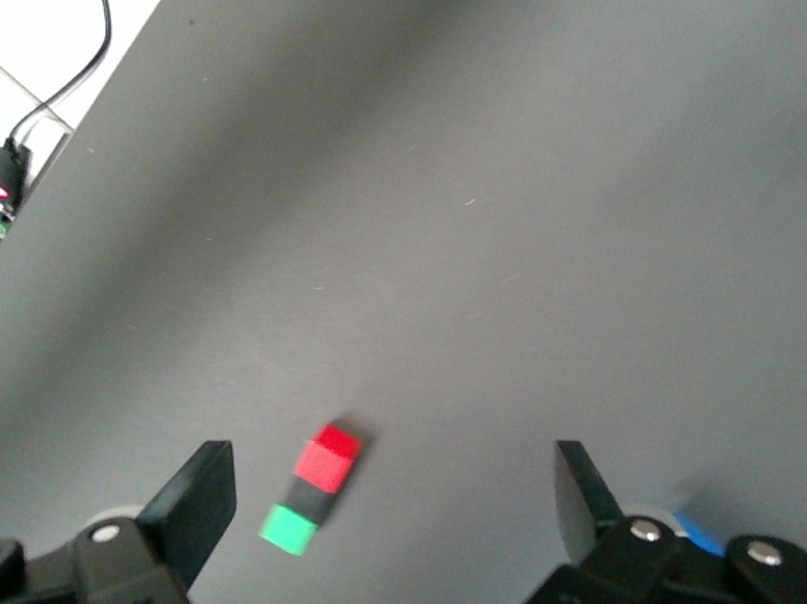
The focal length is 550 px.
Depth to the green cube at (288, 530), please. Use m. 0.455 m from the camera.
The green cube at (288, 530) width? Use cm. I'd say 3.9 cm.
